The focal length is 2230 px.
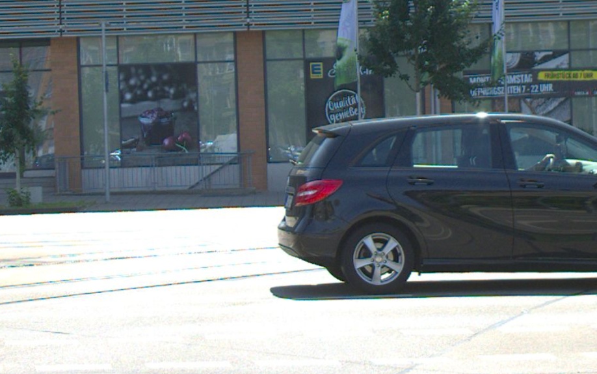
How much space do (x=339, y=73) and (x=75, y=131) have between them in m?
7.78

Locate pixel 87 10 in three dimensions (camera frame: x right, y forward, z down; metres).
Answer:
(-6.03, 63.64, -5.01)

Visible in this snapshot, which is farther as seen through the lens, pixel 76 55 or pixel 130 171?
pixel 76 55

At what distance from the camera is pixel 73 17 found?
63679 millimetres

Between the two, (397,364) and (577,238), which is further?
(577,238)

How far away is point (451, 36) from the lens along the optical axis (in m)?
56.2

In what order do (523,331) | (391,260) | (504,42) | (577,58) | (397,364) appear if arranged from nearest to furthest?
(397,364) → (523,331) → (391,260) → (504,42) → (577,58)

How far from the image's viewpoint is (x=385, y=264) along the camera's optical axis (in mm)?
19181

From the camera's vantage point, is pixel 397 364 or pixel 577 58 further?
pixel 577 58

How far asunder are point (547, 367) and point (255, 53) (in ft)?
166

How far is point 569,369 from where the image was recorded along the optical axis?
1390cm

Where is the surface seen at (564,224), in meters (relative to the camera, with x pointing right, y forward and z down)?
(2.30, 19.32, 0.32)

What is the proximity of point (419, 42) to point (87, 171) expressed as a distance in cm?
1308

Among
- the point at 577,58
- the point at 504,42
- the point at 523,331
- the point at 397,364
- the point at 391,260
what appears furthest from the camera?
the point at 577,58

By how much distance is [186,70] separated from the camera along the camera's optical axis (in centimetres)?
6421

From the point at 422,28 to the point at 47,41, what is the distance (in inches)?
619

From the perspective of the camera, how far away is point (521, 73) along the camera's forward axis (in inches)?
2433

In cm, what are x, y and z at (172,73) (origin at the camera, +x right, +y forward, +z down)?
(-365, 6422, -324)

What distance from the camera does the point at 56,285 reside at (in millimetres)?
22019

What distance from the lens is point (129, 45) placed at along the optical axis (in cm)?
6427

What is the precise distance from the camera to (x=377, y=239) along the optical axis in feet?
62.9

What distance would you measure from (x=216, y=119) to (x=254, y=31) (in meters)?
2.73

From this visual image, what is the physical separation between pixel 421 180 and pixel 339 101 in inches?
1776
